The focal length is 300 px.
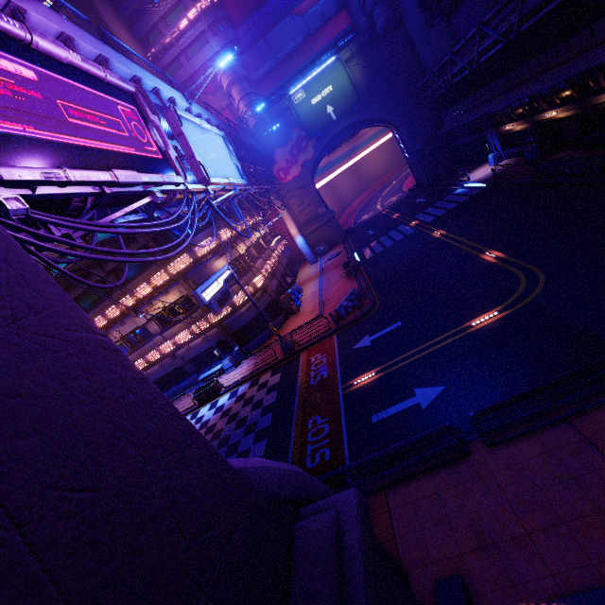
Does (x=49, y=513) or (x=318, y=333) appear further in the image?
(x=318, y=333)

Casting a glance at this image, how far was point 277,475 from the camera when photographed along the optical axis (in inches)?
181

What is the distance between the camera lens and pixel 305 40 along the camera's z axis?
36.6 metres

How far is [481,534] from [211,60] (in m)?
58.4

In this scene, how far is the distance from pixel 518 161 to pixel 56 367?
3417cm

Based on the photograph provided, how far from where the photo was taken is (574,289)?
11.0m

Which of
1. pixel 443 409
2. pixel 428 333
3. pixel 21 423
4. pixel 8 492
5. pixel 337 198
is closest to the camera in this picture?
pixel 8 492

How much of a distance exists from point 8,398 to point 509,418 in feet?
34.4

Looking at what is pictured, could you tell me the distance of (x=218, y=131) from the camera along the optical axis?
17.0 metres

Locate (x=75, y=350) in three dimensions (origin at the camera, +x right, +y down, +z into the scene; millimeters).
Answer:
(-2068, 434, 2752)

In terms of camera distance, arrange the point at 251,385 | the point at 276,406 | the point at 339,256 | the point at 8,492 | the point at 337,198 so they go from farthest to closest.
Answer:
the point at 337,198, the point at 339,256, the point at 251,385, the point at 276,406, the point at 8,492

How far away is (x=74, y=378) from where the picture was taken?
2.62 metres

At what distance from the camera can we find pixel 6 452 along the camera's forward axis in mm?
1998

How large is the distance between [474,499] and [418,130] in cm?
4134

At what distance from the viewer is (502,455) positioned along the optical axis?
25.1 feet

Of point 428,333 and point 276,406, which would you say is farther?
point 276,406

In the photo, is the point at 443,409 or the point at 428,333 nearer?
the point at 443,409

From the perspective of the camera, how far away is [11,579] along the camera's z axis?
5.71ft

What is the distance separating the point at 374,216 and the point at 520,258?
31278 millimetres

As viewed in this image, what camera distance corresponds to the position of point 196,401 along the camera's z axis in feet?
77.2

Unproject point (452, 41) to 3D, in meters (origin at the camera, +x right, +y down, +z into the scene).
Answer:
(15.84, -27.64, 31.98)

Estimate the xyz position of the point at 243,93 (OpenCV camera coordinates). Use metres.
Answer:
(-6.64, -23.53, 34.00)

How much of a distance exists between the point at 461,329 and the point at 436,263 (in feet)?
25.8
